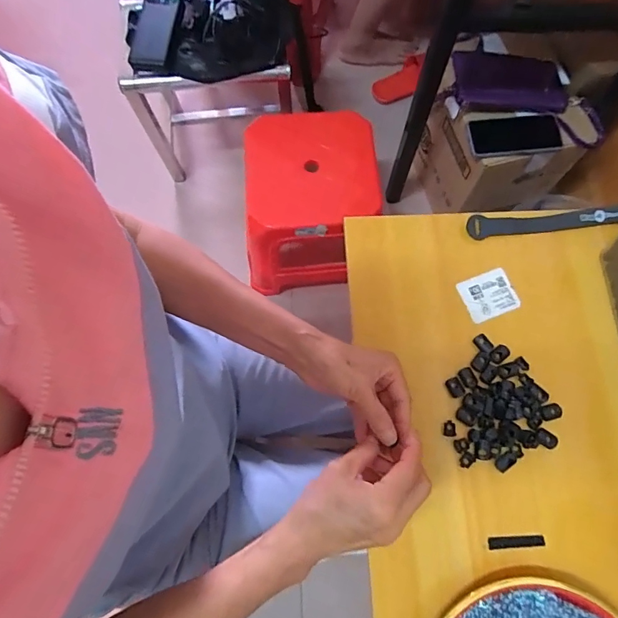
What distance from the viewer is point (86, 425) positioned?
0.863 feet

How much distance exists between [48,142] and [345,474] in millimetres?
298

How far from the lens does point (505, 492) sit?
1.345 feet

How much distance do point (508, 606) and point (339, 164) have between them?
68.7 cm

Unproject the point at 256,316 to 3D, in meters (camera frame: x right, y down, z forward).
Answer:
(-0.047, 0.006, 0.393)

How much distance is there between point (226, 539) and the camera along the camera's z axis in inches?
17.76

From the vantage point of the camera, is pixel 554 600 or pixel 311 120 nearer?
pixel 554 600

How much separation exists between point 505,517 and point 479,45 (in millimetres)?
838

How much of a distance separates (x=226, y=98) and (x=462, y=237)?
0.837 m

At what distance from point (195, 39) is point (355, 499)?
81.5 cm

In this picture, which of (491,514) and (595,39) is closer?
(491,514)

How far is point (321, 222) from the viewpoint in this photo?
0.767 meters

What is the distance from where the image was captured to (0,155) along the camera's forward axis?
0.670 ft

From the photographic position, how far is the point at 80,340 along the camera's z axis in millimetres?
252

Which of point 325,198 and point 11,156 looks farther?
point 325,198

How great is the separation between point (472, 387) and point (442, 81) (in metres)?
0.650

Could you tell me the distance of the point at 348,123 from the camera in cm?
80.3

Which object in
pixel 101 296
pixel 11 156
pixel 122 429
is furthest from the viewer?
pixel 122 429

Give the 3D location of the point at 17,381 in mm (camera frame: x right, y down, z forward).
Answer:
(-133, 33, 205)

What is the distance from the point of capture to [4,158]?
205 millimetres

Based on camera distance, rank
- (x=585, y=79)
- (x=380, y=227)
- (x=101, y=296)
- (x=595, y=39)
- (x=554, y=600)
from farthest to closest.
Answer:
(x=585, y=79) > (x=595, y=39) > (x=380, y=227) > (x=554, y=600) > (x=101, y=296)

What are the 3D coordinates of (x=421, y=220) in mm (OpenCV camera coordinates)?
(131, -103, 489)

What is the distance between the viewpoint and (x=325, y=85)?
119.3 centimetres
